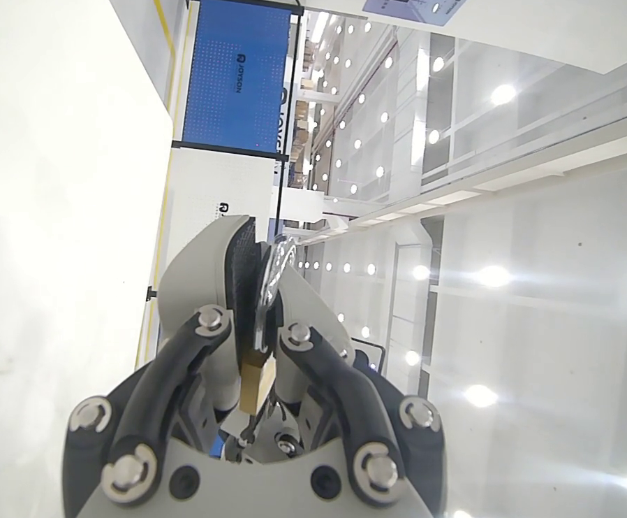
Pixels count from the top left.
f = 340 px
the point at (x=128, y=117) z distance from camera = 0.4 metres
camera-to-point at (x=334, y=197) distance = 9.8 metres
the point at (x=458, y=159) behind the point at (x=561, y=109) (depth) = 1.7 metres
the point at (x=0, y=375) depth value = 0.2 metres
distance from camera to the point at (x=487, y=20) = 3.2 metres
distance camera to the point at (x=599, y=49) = 3.3 metres
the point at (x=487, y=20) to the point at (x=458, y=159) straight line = 5.0 metres
